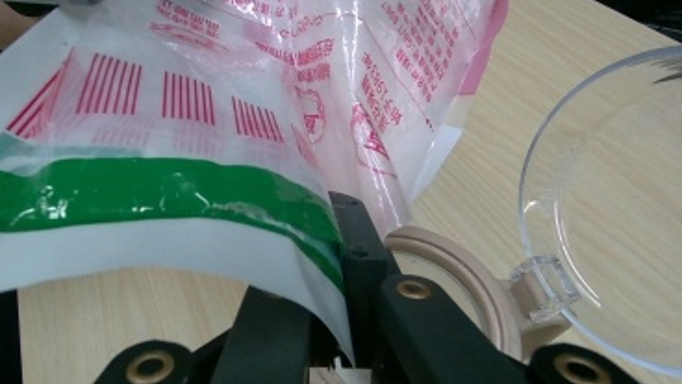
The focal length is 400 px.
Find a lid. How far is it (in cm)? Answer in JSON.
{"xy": [601, 175], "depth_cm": 28.9}
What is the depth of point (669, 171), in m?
0.29
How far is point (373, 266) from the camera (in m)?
0.08
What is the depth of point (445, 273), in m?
0.16
